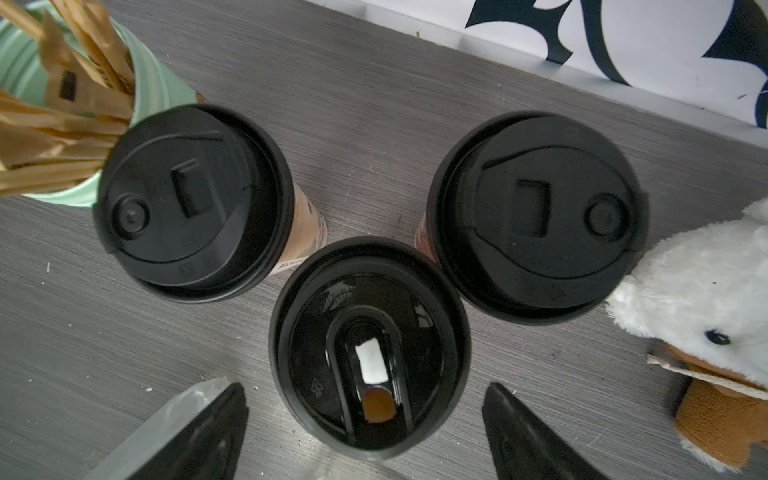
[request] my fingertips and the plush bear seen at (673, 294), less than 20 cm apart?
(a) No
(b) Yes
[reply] (a)
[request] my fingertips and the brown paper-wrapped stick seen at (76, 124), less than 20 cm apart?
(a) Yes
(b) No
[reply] (a)
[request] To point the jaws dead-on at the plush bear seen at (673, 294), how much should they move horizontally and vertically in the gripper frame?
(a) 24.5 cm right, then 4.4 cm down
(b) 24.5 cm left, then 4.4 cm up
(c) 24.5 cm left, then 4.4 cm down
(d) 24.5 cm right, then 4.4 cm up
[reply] (a)
